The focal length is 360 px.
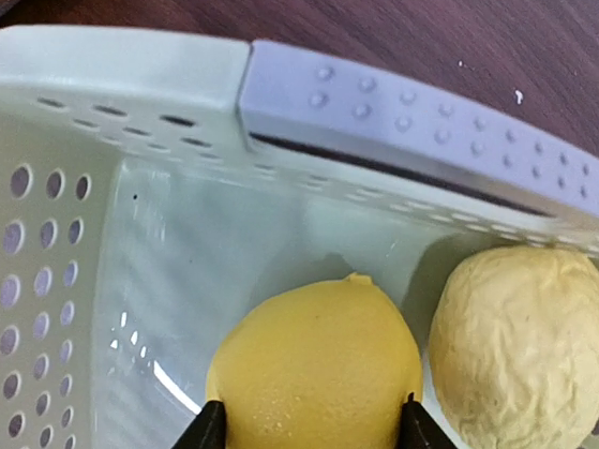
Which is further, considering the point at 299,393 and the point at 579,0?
the point at 579,0

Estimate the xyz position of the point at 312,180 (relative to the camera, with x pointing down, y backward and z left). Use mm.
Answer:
(-12, -101, -4)

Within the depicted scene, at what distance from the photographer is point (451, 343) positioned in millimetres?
91

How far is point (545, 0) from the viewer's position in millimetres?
134

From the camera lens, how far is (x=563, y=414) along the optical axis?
70 millimetres

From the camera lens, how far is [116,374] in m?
0.128

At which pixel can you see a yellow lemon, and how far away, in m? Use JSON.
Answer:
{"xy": [313, 370], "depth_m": 0.081}

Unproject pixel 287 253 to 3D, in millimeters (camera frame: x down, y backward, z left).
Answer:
(10, -130, 4)

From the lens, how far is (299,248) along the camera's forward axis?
0.131 meters

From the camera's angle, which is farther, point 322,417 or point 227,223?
point 227,223

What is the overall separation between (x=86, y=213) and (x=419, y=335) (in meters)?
0.132

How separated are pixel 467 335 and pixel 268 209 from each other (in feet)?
0.257

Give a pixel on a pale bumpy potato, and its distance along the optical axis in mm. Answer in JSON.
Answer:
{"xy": [527, 348], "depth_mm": 75}

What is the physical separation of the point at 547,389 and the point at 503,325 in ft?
0.071

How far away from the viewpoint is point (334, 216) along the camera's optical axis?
131 mm

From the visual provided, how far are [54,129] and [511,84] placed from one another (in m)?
0.173

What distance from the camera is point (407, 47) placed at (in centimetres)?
13.1

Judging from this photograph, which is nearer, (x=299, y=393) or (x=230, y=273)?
(x=299, y=393)

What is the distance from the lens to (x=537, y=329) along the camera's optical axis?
0.248 feet
